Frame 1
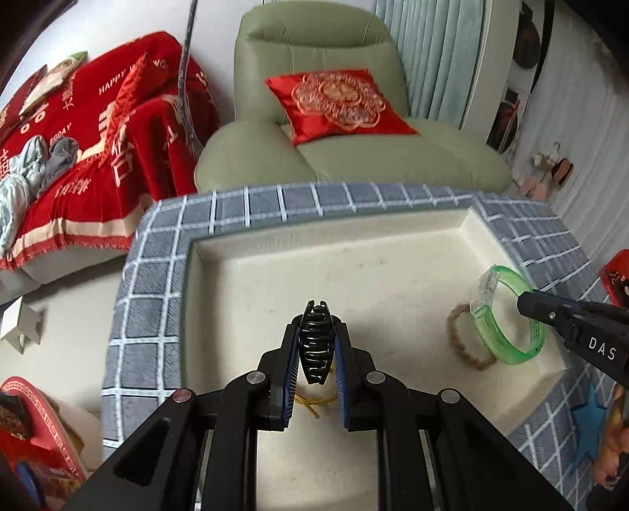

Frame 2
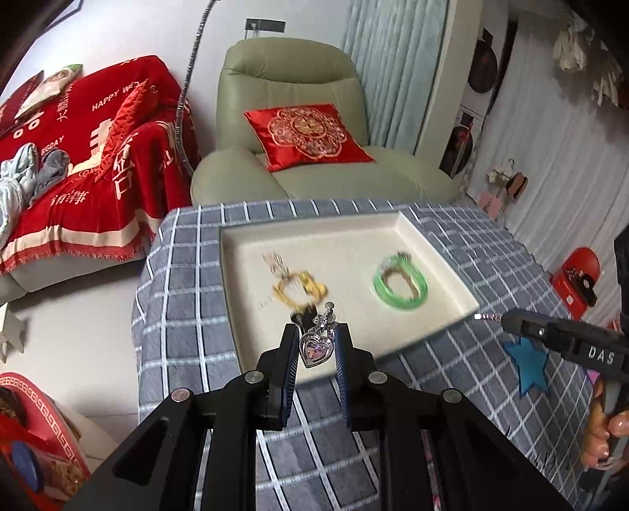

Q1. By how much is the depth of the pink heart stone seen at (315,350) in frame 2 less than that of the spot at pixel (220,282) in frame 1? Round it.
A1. 3 inches

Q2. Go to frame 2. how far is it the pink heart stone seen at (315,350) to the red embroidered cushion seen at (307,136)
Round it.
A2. Roughly 34 inches

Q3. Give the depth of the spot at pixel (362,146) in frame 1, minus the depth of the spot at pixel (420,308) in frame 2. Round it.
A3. 12 inches

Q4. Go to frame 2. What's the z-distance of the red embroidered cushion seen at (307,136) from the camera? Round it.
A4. Roughly 31 inches

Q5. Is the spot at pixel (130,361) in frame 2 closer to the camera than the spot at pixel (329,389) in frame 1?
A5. No

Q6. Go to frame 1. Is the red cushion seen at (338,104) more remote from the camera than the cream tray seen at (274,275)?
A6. Yes

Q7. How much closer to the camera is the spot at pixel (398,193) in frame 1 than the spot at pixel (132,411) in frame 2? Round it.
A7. 9 inches

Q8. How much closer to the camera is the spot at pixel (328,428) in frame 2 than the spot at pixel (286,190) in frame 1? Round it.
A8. 4 inches

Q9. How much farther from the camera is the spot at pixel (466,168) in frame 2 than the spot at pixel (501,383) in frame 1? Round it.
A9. 69 inches

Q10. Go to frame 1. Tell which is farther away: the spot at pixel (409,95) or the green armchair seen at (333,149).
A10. The spot at pixel (409,95)

